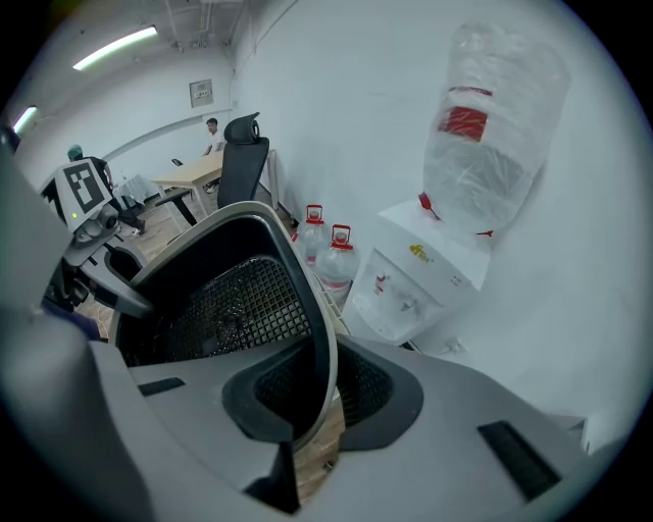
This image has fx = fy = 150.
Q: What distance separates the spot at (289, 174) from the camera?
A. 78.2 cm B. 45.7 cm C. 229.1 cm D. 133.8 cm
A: D.
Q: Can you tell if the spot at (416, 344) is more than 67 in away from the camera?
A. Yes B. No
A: B.
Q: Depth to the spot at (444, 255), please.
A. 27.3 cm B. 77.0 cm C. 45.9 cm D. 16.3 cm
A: A.
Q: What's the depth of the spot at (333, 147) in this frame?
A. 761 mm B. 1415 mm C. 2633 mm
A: A.
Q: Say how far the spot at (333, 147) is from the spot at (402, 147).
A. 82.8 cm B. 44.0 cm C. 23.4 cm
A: B.
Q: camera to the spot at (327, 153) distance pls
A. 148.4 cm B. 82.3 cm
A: B.
